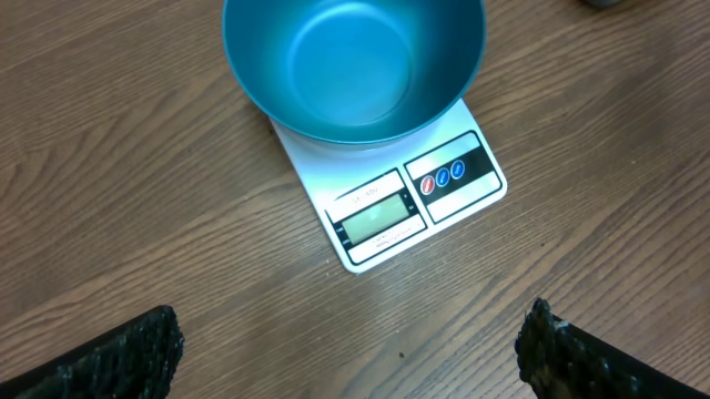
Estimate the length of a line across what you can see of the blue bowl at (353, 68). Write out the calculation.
Actual span ≈ 15.0 cm
Edges: (234, 72), (476, 72)
Span in the image = 476 − 234 = 242 px
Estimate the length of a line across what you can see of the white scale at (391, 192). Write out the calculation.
Actual span ≈ 15.2 cm
Edges: (311, 200), (474, 118)
Span in the image = √((474 − 311)² + (200 − 118)²) = 182 px
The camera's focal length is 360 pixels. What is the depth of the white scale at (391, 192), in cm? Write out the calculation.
Distance from the camera = focal length × actual span ÷ span in the image = 360 × 15.2 ÷ 182 = 30.1 cm
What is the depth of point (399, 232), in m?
0.290
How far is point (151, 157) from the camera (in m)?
0.312
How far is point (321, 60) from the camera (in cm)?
28.9
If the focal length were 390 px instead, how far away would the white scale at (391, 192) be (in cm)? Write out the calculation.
Distance from the camera = focal length × actual span ÷ span in the image = 390 × 15.2 ÷ 182 = 32.6 cm
